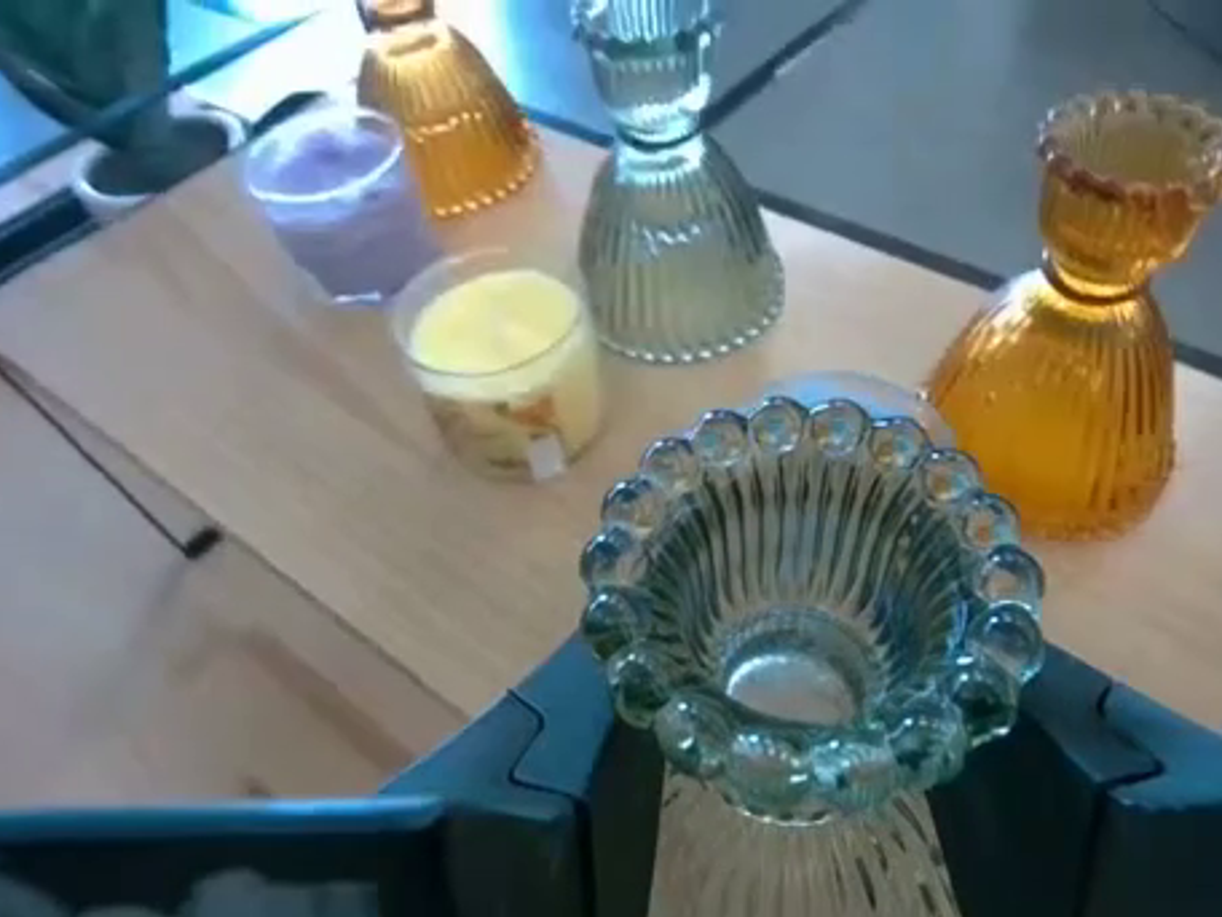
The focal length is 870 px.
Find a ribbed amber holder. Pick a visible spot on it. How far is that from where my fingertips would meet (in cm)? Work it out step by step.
Where the fingertips would meet: at (797, 631), depth ~ 10.9 cm
Ribbed amber holder: at (1051, 384), depth ~ 20.2 cm
Forward = object depth - fingertip depth = 20.2 - 10.9 = 9.3 cm
Right of the fingertips ~ 6.8 cm
Down from the fingertips ~ -4.1 cm
Distance = sqrt(forward**2 + right**2 + down**2) = sqrt(9.3**2 + 6.8**2 + (-4.1)**2) = 12.2 cm
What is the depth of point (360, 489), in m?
0.238
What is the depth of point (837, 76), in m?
2.268
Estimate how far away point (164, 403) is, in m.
0.262
